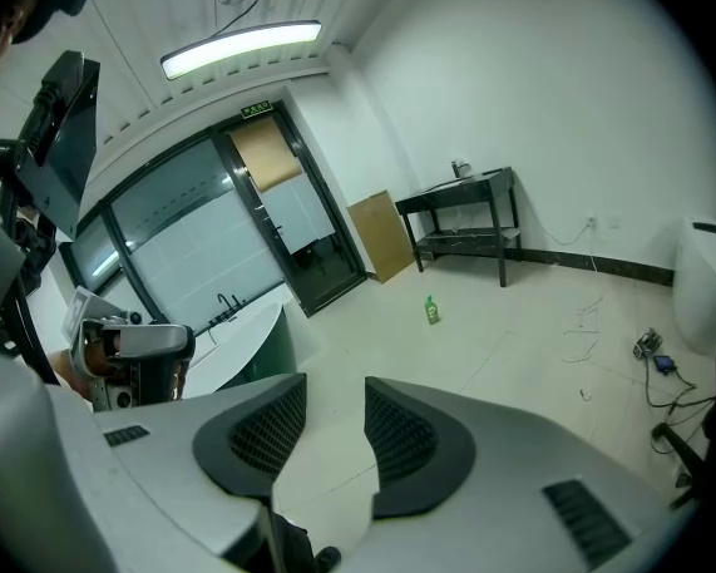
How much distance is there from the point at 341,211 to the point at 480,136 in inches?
62.51

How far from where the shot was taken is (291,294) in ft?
5.063

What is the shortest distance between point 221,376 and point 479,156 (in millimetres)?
2594

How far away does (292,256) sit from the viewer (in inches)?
82.15

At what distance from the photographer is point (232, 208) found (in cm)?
170.0

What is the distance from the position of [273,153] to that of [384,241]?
1.636m

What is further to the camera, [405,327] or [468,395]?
[405,327]

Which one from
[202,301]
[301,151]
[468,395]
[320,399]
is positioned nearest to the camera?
[468,395]

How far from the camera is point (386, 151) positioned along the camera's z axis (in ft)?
5.830

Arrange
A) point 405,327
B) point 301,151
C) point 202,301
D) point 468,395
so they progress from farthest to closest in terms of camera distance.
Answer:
point 301,151 > point 202,301 > point 405,327 > point 468,395

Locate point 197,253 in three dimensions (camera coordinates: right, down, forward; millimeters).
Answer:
(-1692, -353, 1599)

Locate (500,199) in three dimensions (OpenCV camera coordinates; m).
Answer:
(1.219, -0.724, 1.339)

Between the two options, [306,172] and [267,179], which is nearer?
[267,179]

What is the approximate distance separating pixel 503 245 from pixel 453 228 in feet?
1.984

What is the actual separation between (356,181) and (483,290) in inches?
65.26

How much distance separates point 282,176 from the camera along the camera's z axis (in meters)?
1.864

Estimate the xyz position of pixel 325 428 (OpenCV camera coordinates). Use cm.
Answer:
(-17.4, 82.0, 93.4)

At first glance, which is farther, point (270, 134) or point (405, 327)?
point (270, 134)

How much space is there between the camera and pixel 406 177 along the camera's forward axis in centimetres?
186.2

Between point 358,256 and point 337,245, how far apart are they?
30.2 centimetres

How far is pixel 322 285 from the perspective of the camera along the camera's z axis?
7.738 ft

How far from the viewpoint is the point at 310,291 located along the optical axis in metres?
2.279

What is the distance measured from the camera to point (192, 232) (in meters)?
1.544
